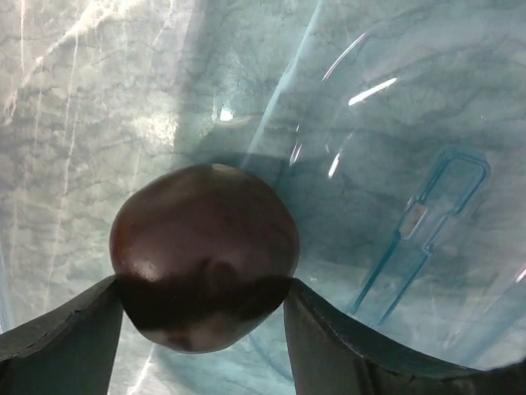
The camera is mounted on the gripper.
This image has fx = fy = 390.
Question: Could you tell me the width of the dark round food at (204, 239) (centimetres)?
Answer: Close to 6.4 centimetres.

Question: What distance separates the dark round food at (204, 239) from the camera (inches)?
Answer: 4.7 inches, roughly.

